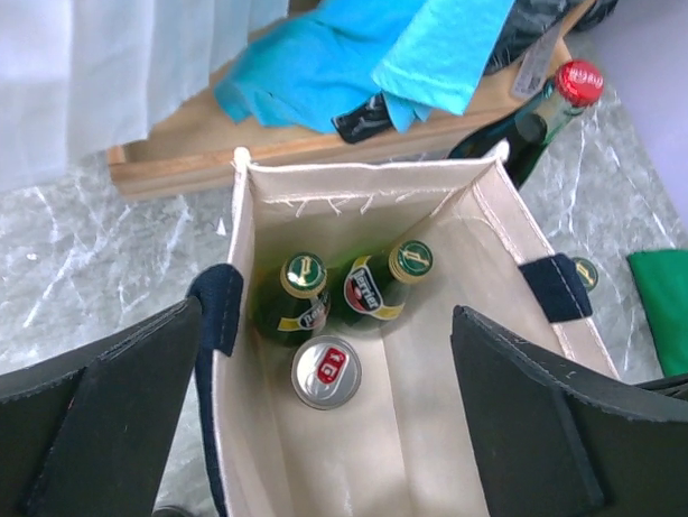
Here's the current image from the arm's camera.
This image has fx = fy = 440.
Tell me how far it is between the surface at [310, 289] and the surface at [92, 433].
I'd say 18.8 centimeters.

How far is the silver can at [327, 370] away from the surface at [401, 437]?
Roughly 17.1 centimeters in a straight line.

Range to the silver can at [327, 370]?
31.1 centimeters.

